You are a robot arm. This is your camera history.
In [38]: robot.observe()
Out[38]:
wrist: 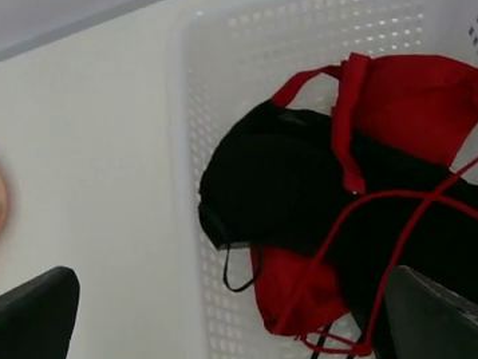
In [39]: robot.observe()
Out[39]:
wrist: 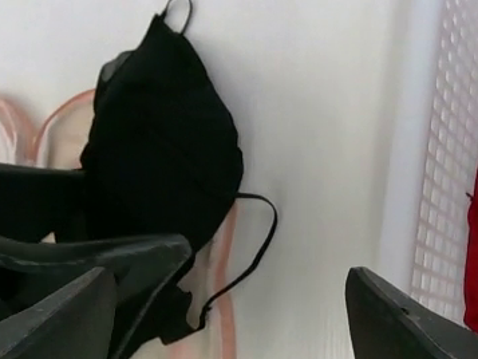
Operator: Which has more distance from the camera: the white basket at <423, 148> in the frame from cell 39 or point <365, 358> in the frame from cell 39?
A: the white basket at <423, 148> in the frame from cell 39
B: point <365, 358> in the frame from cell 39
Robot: A
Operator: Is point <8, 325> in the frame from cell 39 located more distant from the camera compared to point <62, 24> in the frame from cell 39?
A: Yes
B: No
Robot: B
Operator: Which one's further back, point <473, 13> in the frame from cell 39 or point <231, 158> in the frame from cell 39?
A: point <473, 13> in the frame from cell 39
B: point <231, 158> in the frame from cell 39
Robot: B
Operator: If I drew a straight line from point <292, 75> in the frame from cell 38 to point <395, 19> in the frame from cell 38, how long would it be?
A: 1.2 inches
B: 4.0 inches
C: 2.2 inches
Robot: B
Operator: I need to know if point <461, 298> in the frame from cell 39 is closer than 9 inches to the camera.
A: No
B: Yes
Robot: A
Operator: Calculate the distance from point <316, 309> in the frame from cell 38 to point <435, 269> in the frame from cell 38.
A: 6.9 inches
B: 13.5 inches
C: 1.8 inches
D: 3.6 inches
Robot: D
